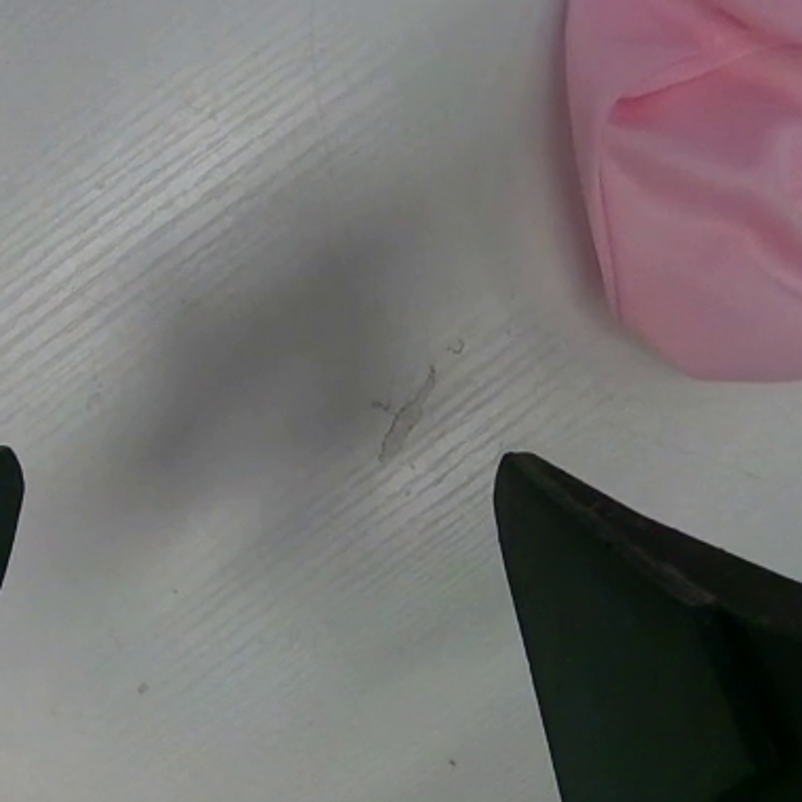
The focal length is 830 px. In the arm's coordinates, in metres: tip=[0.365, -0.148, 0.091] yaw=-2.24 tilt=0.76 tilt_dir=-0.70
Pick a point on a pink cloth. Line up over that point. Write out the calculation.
Pink cloth: pixel (771, 11)
Where the gripper would land: (258, 402)
Offset right in the picture ≈ 0.116 m
Offset up in the picture ≈ 0.094 m
Picture right, in the arm's axes = (cos(yaw), sin(yaw)) = (cos(-2.24), sin(-2.24)) = (-0.620, -0.784)
Picture up, in the arm's axes = (-sin(yaw), cos(yaw)) = (0.784, -0.620)
Move = offset right × picture right + offset up × picture up = 0.116 × (-0.620, -0.784) + 0.094 × (0.784, -0.620) = (0.002, -0.149) m
Goal = tip + move = (0.365, -0.148) + (0.002, -0.149) = (0.367, -0.297) m
Length of the move = √(0.002² + (-0.149)²) = 0.149 m
Already lined up (within 0.02 m)? 0.149 ≥ 0.02, so no
